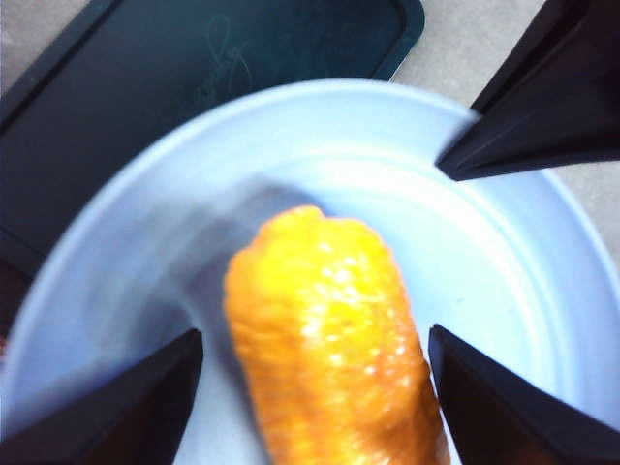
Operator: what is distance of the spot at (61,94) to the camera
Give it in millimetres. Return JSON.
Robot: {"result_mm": 244}
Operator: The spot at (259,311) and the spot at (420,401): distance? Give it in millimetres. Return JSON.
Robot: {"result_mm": 45}
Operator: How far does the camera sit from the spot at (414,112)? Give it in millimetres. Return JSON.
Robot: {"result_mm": 147}
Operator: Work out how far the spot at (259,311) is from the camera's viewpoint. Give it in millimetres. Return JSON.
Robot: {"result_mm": 107}
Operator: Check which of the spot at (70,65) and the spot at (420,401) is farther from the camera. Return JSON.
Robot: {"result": "spot at (70,65)"}
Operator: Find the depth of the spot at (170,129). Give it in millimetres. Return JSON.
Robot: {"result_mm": 252}
